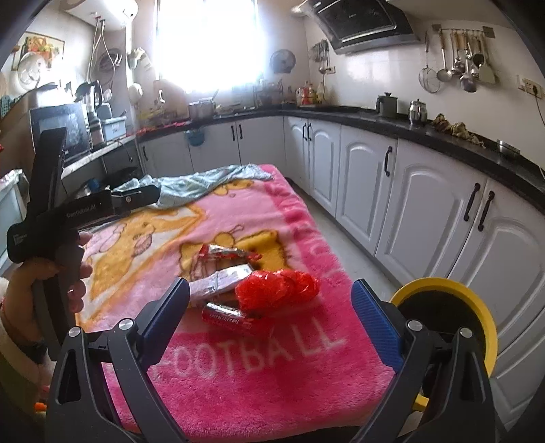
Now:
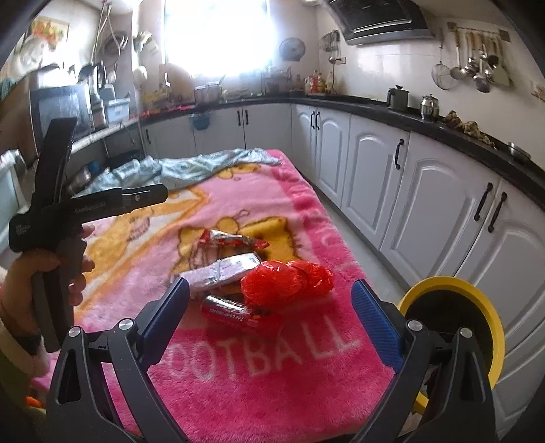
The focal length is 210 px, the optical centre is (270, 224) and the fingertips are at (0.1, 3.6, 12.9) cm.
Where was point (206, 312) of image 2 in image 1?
[207, 317]
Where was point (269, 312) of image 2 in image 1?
[261, 315]
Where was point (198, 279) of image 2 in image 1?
[198, 289]
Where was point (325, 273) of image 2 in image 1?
[311, 280]
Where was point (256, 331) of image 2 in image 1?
[251, 333]
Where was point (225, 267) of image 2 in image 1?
[222, 277]
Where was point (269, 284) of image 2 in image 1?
[259, 291]
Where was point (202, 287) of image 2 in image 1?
[202, 296]
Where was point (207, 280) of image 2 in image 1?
[207, 289]
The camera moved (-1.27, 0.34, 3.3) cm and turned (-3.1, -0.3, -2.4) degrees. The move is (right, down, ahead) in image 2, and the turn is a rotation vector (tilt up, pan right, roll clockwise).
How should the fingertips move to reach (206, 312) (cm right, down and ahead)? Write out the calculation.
In image 1: (207, 317)
Lens distortion: too large to triangulate
Estimated depth ≈ 20.8 cm
Right of the camera ≈ -7.0 cm
Down from the camera ≈ 9.6 cm
Offset = (right, down, depth) - fingertips = (-7.0, 9.6, 20.8) - (0.1, 3.6, 12.9) = (-7.1, 6.0, 7.9) cm
If I closed now, would that point be between the fingertips? no
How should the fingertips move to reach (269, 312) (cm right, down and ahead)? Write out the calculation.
In image 1: (261, 315)
Lens distortion: too large to triangulate
Estimated depth ≈ 20.5 cm
Right of the camera ≈ -0.1 cm
Down from the camera ≈ 9.2 cm
Offset = (right, down, depth) - fingertips = (-0.1, 9.2, 20.5) - (0.1, 3.6, 12.9) = (-0.2, 5.6, 7.6) cm
If I closed now, would that point be between the fingertips? no
